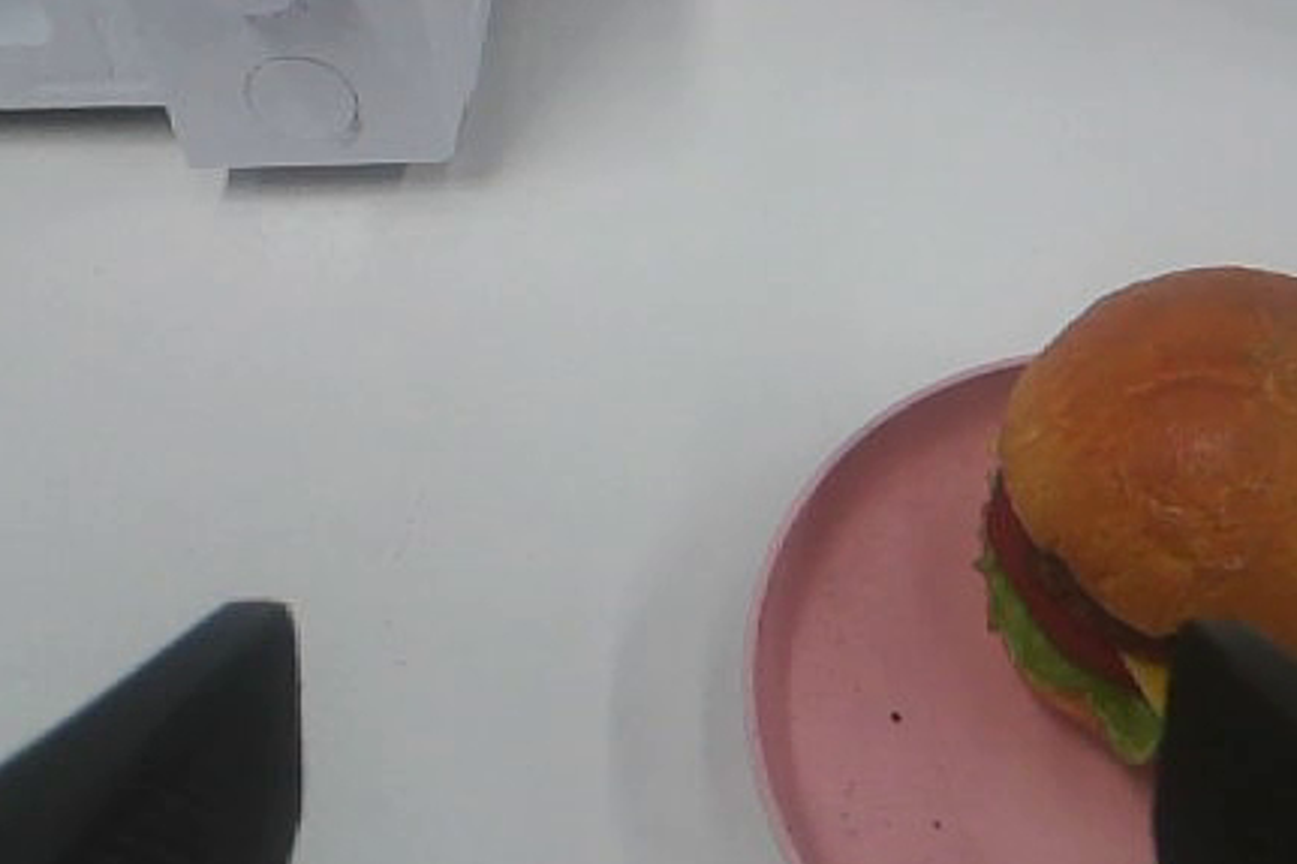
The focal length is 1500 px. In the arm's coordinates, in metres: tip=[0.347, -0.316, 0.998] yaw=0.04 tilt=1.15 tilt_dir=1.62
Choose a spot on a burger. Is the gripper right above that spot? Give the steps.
Burger: at (1232, 516)
Spot straight below the gripper: below the picture
Offset right in the picture ≈ 0.106 m
Offset up in the picture ≈ 0.135 m
Picture right, in the arm's axes = (cos(yaw), sin(yaw)) = (cos(0.04), sin(0.04)) = (0.999, 0.040)
Picture up, in the arm's axes = (-sin(yaw), cos(yaw)) = (-0.040, 0.999)
Move = offset right * picture right + offset up * picture up = 0.106 * (0.999, 0.040) + 0.135 * (-0.040, 0.999) = (0.100, 0.139) m
Goal = tip + move = (0.347, -0.316) + (0.100, 0.139) = (0.447, -0.177) m
Length of the move = sqrt(0.100^2 + 0.139^2) = 0.171 m
Lined up (within 0.02 m)? 0.171 >= 0.02, so no
